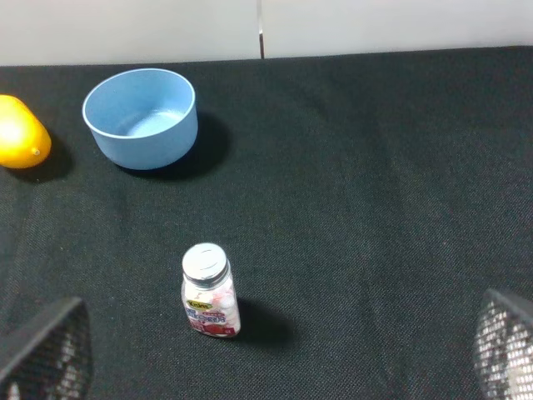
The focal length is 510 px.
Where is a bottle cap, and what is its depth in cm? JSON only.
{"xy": [204, 262], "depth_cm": 34.3}
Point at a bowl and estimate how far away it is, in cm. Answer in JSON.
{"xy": [139, 112], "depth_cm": 55.4}
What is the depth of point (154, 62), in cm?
65.4
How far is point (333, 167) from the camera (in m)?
0.519
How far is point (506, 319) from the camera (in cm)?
10.0
